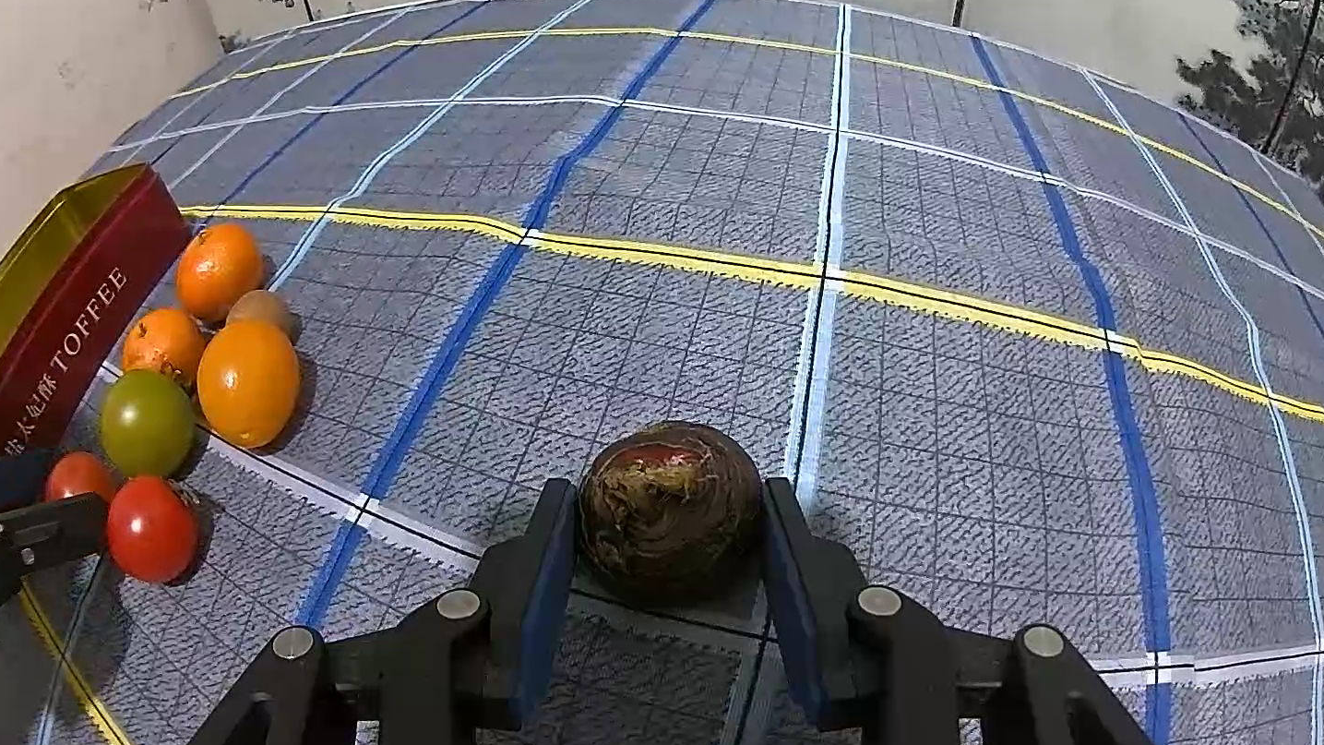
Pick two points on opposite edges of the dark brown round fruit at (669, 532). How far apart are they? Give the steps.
Physical size: about 3.7 cm
Edges: (669, 422), (669, 606)
Apparent size = 606 - 422 = 184 px
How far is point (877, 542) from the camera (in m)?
0.119
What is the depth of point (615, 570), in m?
0.104
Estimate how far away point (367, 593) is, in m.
0.115
